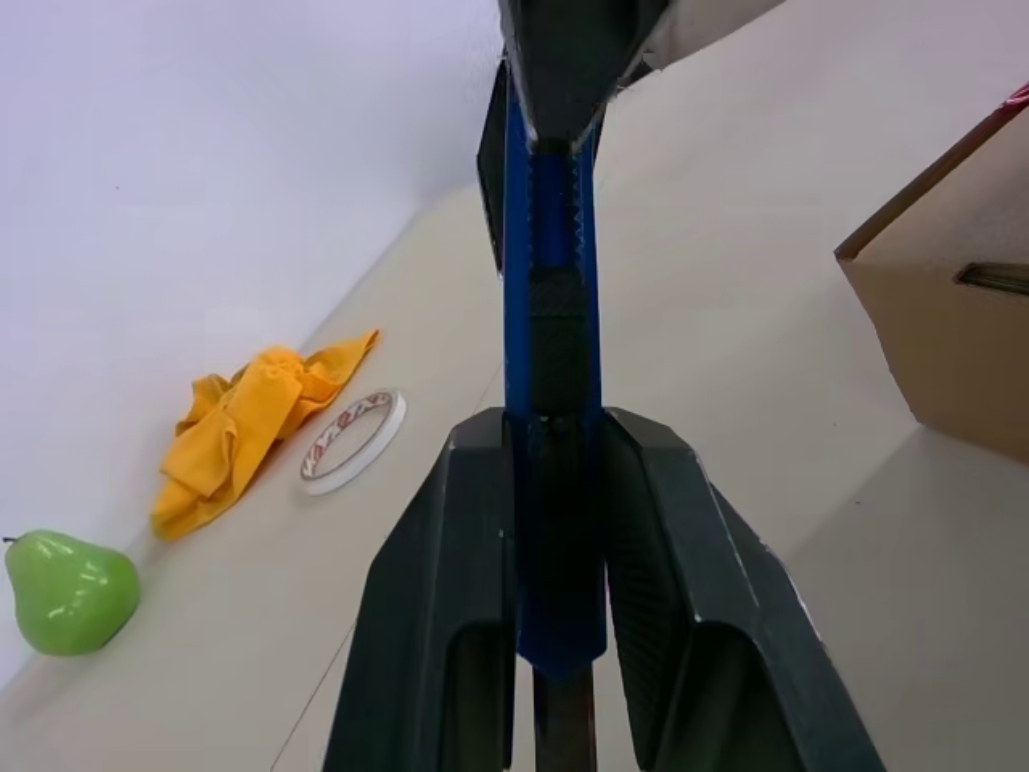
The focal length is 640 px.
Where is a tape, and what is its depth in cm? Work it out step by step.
Pixel: (319, 483)
Edges: (304, 489), (399, 393)
Apparent span = sqrt((399 - 304)**2 + (489 - 393)**2) = 135 px
Actual span ~ 9.5 cm
Depth = focal length * actual span / apparent span = 640 * 9.5 / 135 = 45.0 cm
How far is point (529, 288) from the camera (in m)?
0.091
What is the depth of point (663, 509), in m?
0.066
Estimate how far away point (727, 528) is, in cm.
6.6
